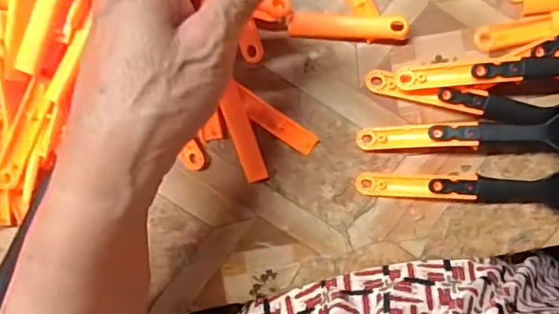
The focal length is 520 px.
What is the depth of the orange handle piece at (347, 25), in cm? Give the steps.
Opposite edges: (286, 24), (410, 31)
Physical size ≈ 7.8 cm
Apparent size = √((410 − 286)² + (31 − 24)²) = 124 px
Depth = focal length × physical size ÷ apparent size = 520 × 7.8 ÷ 124 = 32.7 cm
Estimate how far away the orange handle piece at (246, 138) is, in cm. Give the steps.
Opposite edges: (228, 84), (264, 181)
Physical size ≈ 6.6 cm
Apparent size = √((264 − 228)² + (181 − 84)²) = 103 px
Depth = focal length × physical size ÷ apparent size = 520 × 6.6 ÷ 103 = 33.3 cm
